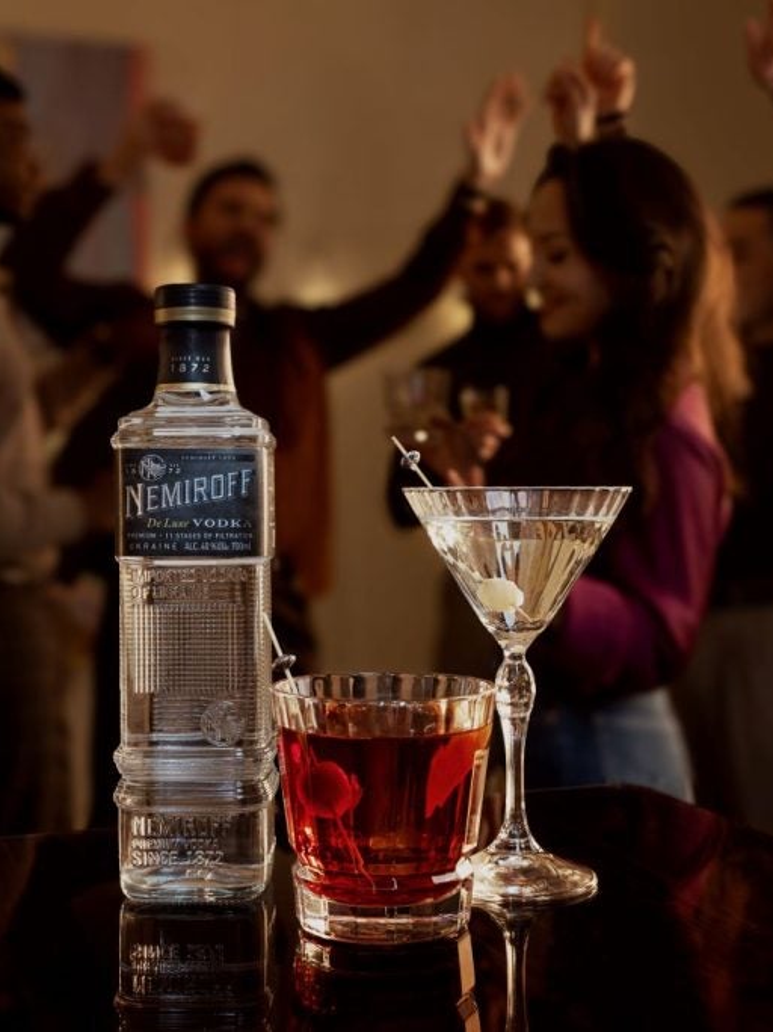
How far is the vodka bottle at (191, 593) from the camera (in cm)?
77.2
